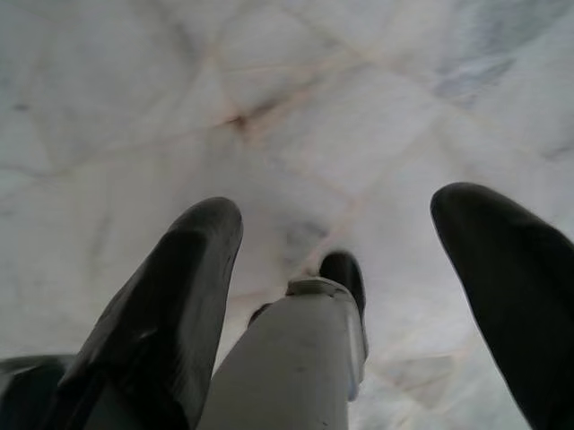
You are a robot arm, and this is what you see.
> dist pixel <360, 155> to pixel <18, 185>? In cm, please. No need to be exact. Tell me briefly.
A straight line from pixel <360, 155> to pixel <18, 185> would be 81 centimeters long.
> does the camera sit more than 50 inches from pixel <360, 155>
Nope
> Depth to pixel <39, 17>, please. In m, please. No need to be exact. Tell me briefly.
Seen from the camera, pixel <39, 17> lies at a depth of 0.88 meters.
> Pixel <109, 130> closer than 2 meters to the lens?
Yep
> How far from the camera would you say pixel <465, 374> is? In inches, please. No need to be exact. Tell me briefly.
The range from the camera to pixel <465, 374> is 23 inches.
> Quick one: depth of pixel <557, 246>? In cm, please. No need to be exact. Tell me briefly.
Pixel <557, 246> is at a depth of 7 centimeters.
